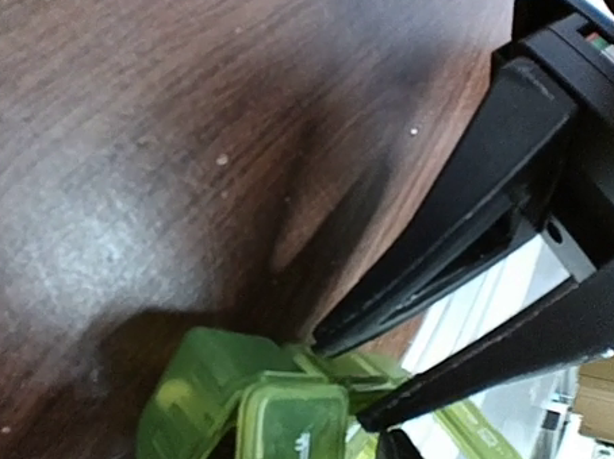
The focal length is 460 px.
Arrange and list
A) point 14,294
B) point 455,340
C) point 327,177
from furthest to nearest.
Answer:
point 455,340 > point 327,177 > point 14,294

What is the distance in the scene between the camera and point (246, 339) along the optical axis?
0.095 m

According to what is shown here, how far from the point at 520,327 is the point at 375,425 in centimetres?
3.9

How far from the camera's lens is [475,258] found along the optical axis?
0.121m

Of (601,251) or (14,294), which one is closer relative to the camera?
(14,294)

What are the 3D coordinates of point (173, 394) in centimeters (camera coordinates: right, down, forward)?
(-2.7, 3.4, 8.6)

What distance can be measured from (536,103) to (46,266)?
0.332 ft

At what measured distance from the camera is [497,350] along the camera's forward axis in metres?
0.082

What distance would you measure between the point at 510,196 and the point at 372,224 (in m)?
0.059

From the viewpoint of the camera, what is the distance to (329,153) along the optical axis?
5.02 inches

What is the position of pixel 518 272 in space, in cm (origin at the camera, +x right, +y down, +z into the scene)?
(14.8, 3.0, 29.4)

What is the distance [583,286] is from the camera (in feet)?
0.244

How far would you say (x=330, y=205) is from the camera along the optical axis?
131 mm

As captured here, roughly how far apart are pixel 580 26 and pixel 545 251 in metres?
0.314

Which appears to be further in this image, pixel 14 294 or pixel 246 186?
pixel 246 186

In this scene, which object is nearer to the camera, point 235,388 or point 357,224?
point 235,388

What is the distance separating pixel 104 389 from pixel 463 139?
9.2 centimetres

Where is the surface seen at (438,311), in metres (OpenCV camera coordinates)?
(0.060, 0.037, 0.199)

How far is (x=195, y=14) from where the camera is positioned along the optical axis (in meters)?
0.088

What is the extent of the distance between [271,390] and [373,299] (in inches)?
1.37

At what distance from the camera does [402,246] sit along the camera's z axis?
0.318 feet

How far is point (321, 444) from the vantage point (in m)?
0.081

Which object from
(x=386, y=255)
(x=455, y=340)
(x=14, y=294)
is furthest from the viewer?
(x=455, y=340)
